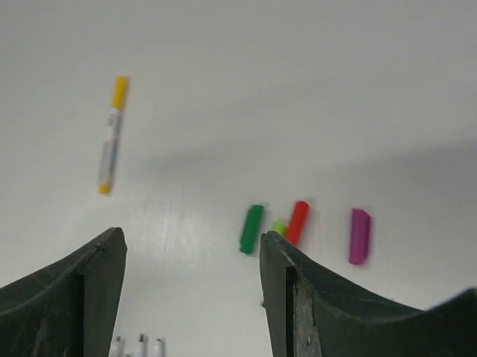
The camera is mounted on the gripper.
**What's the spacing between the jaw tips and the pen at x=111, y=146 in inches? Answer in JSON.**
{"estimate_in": 11.8}

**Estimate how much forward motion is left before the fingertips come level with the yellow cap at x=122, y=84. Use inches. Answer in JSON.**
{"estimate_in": 11.8}

